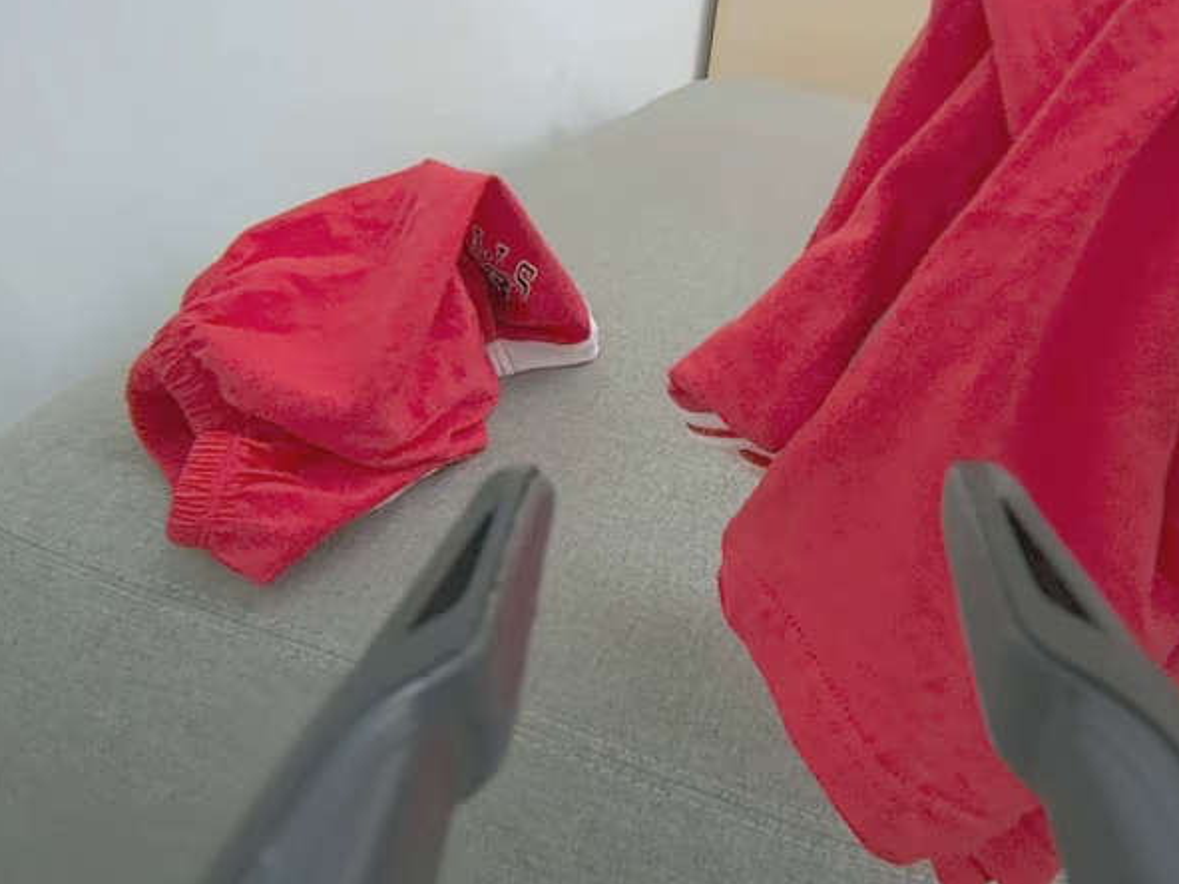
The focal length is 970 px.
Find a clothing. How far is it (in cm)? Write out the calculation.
Position in the image: (389, 297)
Endpoints: (161, 467), (537, 231)
Apparent size = √((537 − 161)² + (467 − 231)²) = 444 px
Actual size ≈ 18.4 cm
Distance = focal length × actual size ÷ apparent size = 970 × 18.4 ÷ 444 = 40.2 cm
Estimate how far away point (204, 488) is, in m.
0.352
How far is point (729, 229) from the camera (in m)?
0.652
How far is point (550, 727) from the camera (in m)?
0.346
